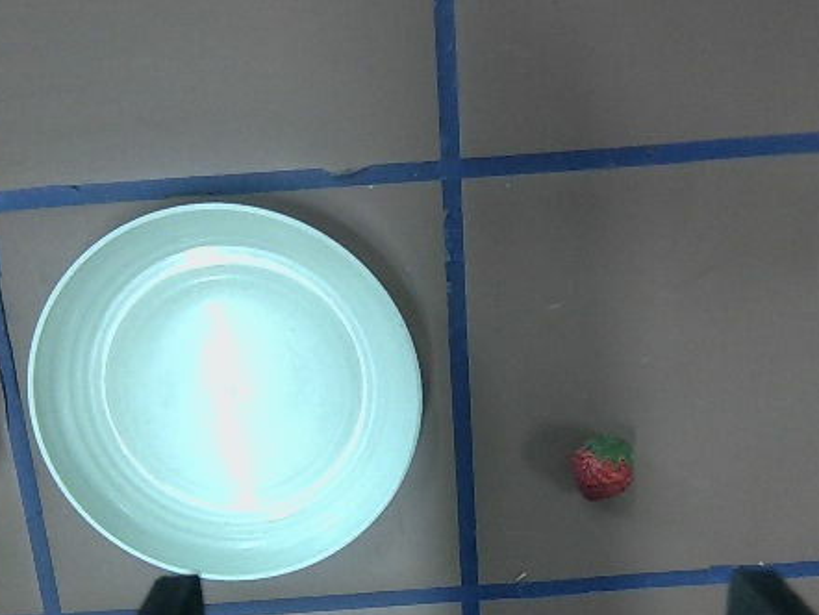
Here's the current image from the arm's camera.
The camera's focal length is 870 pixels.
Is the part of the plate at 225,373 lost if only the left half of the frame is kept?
no
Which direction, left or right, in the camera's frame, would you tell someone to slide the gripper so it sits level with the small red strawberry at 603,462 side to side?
right
